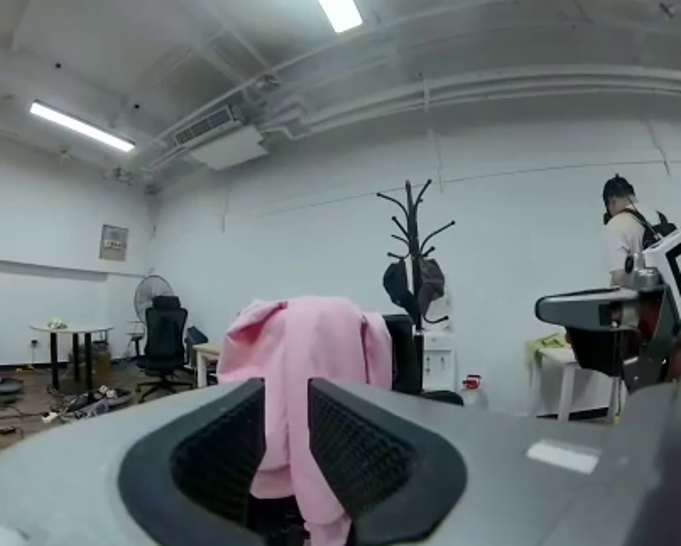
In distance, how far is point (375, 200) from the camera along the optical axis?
2549 mm

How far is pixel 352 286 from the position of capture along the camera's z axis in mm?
2558

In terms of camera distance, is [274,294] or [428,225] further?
[274,294]

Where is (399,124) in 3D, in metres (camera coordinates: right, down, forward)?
(0.686, -1.573, 2.513)

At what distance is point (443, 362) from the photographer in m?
1.98

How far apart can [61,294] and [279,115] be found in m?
3.99

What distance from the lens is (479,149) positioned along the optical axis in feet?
7.34

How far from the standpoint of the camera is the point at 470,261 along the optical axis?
2.22 meters

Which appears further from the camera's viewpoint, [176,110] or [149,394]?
[176,110]

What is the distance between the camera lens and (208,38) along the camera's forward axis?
1558 mm

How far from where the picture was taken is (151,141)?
237.6 centimetres

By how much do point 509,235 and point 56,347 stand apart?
15.736ft

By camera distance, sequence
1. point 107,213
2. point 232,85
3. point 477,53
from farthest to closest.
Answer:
point 107,213
point 232,85
point 477,53

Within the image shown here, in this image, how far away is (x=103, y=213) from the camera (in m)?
2.97

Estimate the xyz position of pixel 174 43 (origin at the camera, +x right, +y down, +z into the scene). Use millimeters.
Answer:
(-1516, -2295, 1590)

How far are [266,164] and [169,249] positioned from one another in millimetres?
2236

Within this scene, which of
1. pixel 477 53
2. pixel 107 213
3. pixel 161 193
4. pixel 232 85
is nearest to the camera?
pixel 477 53

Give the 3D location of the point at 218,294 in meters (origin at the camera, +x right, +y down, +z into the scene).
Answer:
(-1.615, 0.315, 3.147)

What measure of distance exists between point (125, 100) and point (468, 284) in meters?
4.33

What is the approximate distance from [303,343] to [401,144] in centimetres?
270.5

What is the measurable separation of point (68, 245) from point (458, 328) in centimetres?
508.9

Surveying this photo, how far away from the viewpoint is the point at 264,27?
5.744ft

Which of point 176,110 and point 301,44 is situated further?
point 176,110
